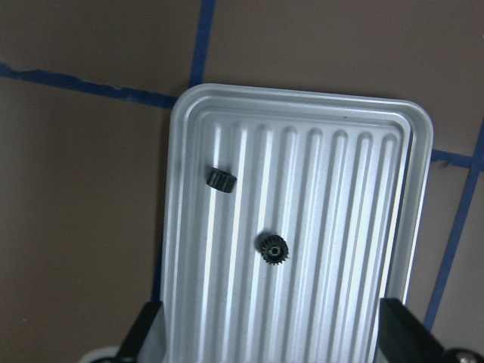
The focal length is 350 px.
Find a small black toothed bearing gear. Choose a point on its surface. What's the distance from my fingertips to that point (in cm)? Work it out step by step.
Where the fingertips would meet: at (269, 308), depth ≈ 16.0 cm
Small black toothed bearing gear: at (274, 249), depth ≈ 27.0 cm
Forward = object depth - fingertip depth = 27.0 - 16.0 = 11.0 cm
Right of the fingertips ≈ 1.2 cm
Down from the fingertips ≈ -0.5 cm
Total distance = √(forward² + right² + down²) = √(11.0² + 1.2² + (-0.5)²) = 11.1 cm
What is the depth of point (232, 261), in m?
0.268
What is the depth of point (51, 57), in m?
0.234
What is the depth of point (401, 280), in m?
0.289
